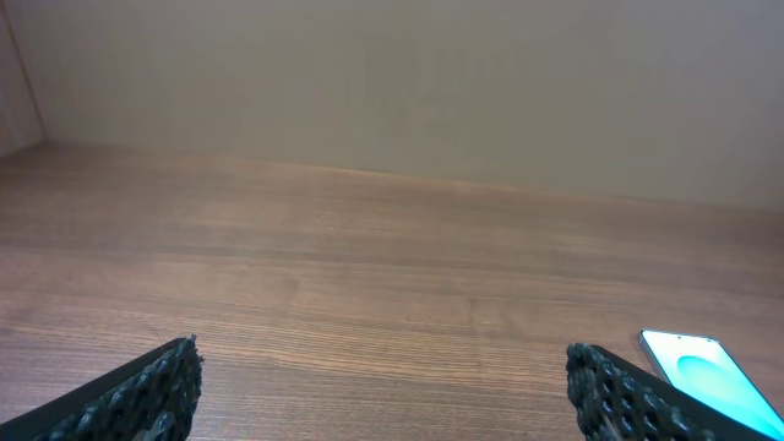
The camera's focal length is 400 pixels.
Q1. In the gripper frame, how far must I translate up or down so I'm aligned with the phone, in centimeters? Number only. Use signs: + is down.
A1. 17.9

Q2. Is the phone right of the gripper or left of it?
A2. right

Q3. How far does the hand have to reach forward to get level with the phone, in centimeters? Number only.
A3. 17.5

